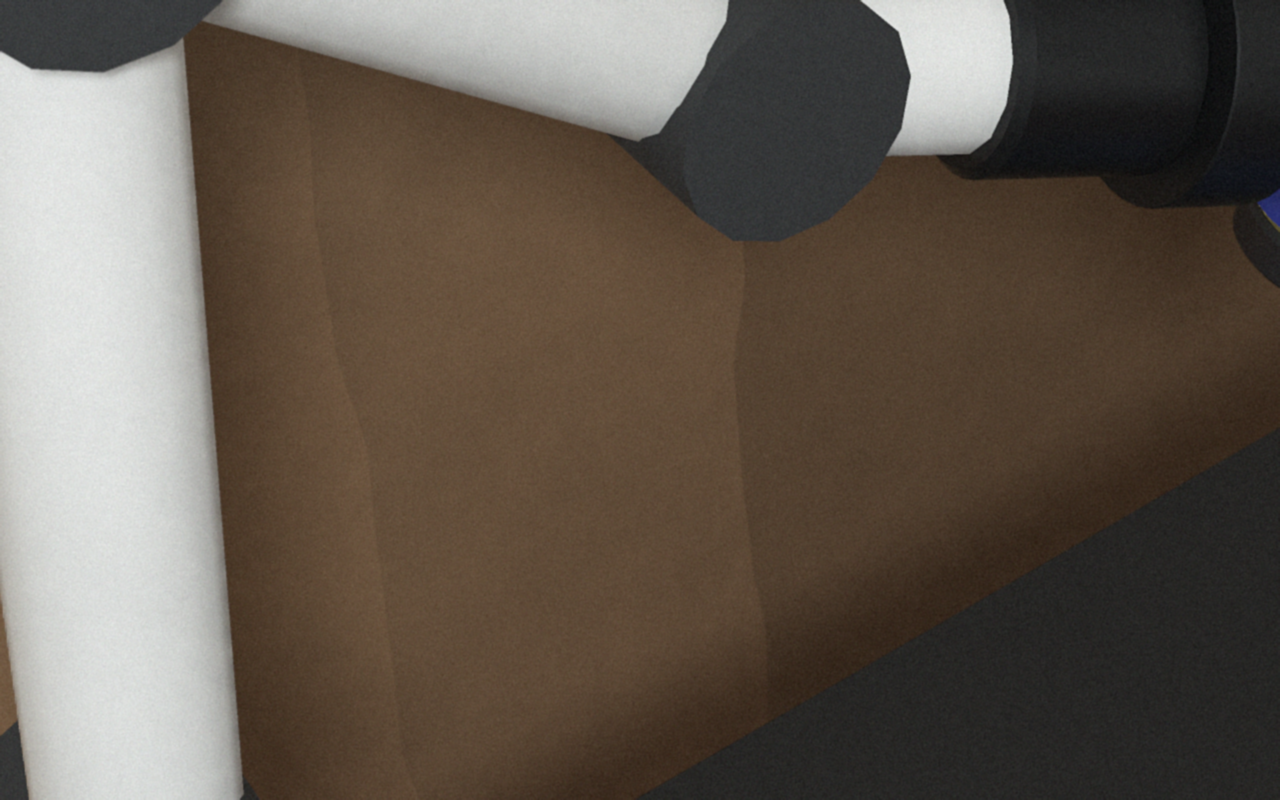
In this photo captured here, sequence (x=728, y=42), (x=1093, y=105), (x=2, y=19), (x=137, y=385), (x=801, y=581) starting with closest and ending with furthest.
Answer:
(x=2, y=19), (x=137, y=385), (x=728, y=42), (x=1093, y=105), (x=801, y=581)

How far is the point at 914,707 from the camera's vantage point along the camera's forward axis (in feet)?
3.257

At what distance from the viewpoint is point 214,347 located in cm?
111.3

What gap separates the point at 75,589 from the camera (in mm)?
660

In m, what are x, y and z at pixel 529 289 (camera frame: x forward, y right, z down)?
(1.195, -0.044, -0.044)

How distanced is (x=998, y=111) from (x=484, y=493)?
0.511m

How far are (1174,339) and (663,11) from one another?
82.5cm

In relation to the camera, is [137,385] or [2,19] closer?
[2,19]

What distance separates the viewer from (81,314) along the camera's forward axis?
616mm

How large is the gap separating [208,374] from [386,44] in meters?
0.083

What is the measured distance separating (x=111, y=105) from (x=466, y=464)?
0.641 metres

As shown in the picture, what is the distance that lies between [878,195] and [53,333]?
713 millimetres

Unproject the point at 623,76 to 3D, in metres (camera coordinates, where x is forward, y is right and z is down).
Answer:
(0.695, -0.004, -0.075)

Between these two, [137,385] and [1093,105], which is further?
[1093,105]

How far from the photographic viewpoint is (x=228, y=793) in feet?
2.363

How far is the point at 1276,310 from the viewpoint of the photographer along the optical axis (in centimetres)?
151.8

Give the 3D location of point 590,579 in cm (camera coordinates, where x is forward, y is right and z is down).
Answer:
(130.8, -2.2, 7.8)

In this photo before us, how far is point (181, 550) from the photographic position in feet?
2.180

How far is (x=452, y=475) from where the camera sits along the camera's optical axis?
48.17 inches

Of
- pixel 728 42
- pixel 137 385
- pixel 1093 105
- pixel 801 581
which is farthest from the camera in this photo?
pixel 801 581

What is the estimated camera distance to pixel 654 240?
1223mm

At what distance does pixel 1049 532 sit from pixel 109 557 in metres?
0.903

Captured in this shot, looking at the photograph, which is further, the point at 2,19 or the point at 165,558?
the point at 165,558
